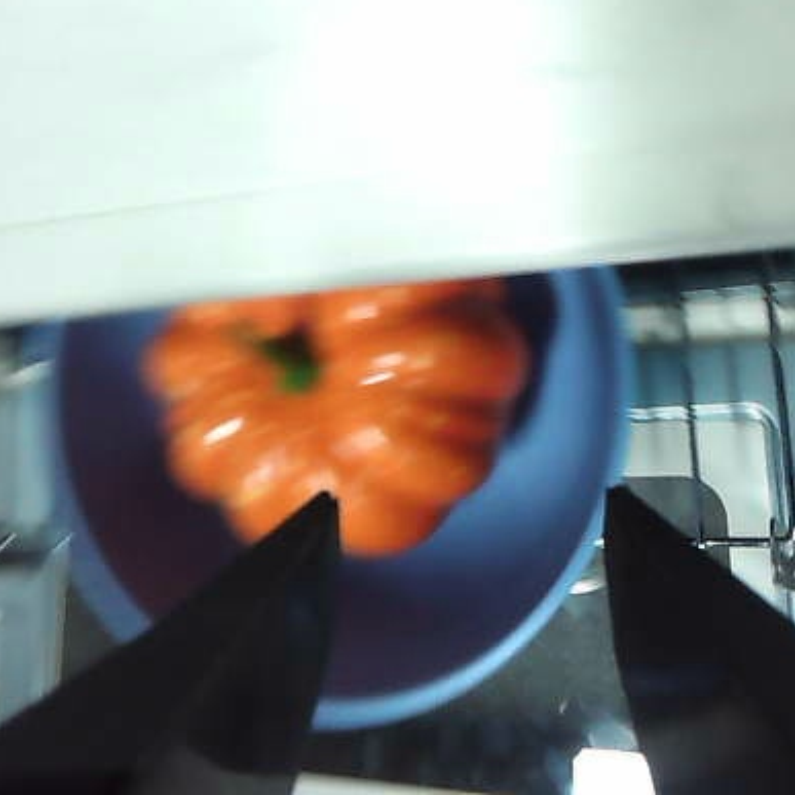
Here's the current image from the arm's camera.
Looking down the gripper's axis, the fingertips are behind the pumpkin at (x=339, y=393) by 58mm.
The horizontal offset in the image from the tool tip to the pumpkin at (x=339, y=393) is 26mm left.
